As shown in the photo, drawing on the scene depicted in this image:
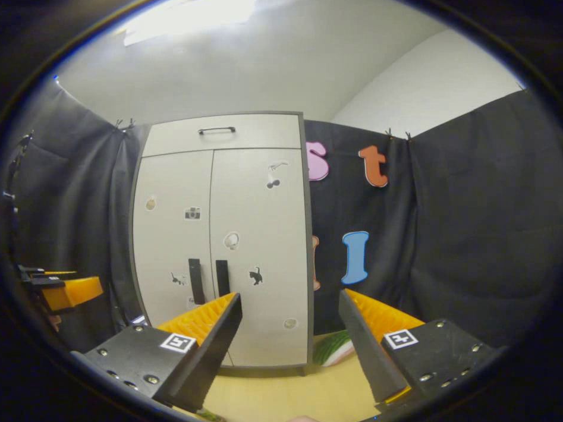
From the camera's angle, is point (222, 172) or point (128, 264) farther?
point (128, 264)

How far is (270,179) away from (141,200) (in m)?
0.387

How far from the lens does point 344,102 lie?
2.056 m

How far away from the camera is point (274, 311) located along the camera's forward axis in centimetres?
45.8

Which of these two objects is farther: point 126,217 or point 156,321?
point 126,217

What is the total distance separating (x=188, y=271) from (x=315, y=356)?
0.659 metres

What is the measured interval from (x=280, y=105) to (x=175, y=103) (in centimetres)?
139.1

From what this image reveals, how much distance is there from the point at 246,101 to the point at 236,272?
2.368 meters

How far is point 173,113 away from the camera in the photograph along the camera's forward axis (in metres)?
1.965

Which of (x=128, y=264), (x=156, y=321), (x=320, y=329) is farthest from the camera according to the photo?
(x=320, y=329)

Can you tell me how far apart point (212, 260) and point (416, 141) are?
1415 mm

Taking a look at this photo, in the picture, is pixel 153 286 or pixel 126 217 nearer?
pixel 153 286

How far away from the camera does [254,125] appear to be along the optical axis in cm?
53.9

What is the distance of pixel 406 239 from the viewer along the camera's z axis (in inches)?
37.42

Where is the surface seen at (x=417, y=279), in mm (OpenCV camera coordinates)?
(828, 472, 872)

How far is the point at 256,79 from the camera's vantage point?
1649 mm

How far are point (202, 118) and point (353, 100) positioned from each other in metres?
2.178

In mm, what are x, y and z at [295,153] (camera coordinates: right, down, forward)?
(41, -194, 535)

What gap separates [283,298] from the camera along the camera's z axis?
46.7 centimetres

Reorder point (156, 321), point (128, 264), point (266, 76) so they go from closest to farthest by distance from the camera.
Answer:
point (156, 321), point (128, 264), point (266, 76)

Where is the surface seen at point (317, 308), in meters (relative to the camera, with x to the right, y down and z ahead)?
(0.177, 0.557, 0.836)

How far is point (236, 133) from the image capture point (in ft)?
1.723

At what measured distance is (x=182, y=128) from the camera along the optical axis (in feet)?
1.652
